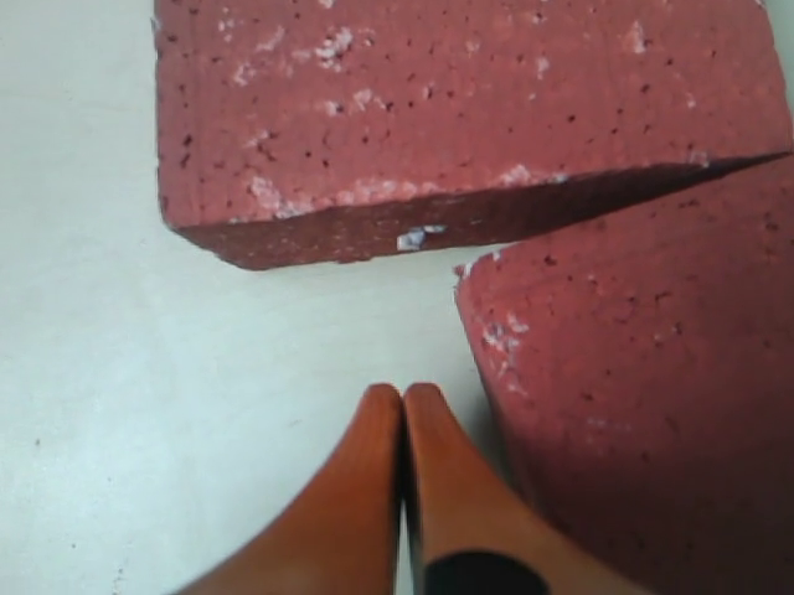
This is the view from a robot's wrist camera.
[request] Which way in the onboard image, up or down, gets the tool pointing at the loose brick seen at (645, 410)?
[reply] up
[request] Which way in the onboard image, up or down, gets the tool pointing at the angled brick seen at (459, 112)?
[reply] up
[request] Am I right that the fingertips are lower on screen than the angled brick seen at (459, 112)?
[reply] yes
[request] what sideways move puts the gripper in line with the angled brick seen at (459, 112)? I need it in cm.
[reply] 1.2 to the right
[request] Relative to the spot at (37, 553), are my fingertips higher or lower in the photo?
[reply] higher
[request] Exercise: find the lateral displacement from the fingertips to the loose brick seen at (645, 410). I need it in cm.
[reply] 4.1 to the right
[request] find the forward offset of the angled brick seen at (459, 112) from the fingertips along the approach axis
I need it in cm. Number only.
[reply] 2.8
